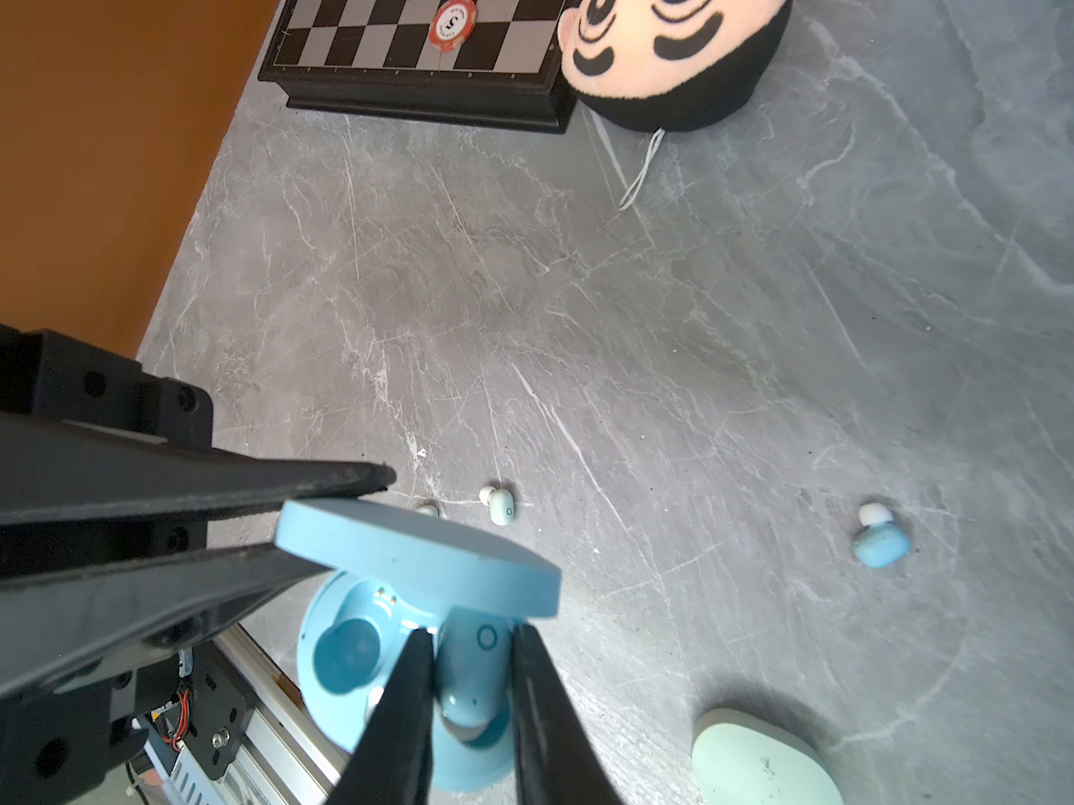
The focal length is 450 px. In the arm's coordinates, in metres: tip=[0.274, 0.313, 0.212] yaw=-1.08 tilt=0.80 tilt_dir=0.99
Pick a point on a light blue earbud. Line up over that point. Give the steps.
Light blue earbud: at (471, 686)
Where the gripper would land: (467, 647)
Gap right in the picture: about 0.004 m
Gap up in the picture: about -0.005 m
Picture right, in the arm's axes = (cos(yaw), sin(yaw)) = (cos(-1.08), sin(-1.08)) = (0.471, -0.882)
Picture up, in the arm's axes = (-sin(yaw), cos(yaw)) = (0.882, 0.471)
Move = gap right * picture right + gap up * picture up = 0.004 * (0.471, -0.882) + (-0.005) * (0.882, 0.471) = (-0.003, -0.006) m
Target = tip + move = (0.274, 0.313) + (-0.003, -0.006) = (0.271, 0.307) m
Length of the move = sqrt((-0.003)^2 + (-0.006)^2) = 0.007 m
Lined up before moving (within 0.02 m)? 0.007 < 0.02, so yes
